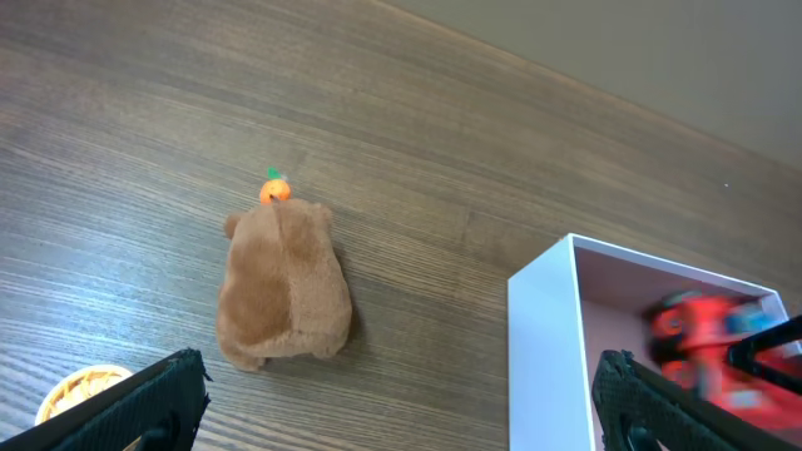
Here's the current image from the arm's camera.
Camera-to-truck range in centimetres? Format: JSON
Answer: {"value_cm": 31.3}
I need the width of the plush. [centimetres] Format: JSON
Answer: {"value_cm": 6.9}
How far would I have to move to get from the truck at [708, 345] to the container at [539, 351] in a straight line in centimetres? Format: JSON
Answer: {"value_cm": 14.1}
